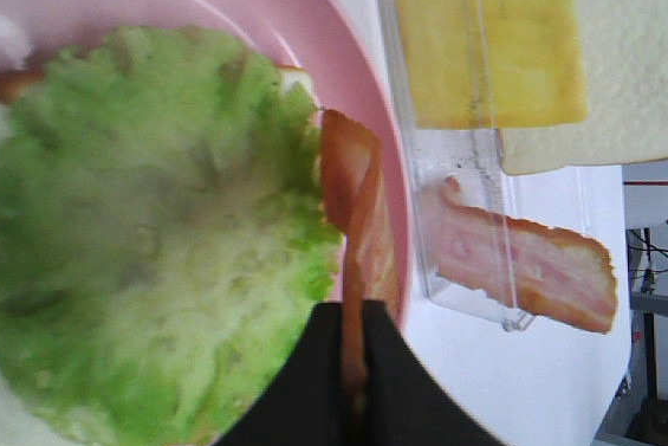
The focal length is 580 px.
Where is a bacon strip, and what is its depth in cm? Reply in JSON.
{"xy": [565, 283], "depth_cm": 24.9}
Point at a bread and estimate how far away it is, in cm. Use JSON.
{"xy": [652, 25], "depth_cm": 30.5}
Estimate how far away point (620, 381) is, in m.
0.63
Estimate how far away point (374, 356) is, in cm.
9.3
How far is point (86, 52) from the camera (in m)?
0.14
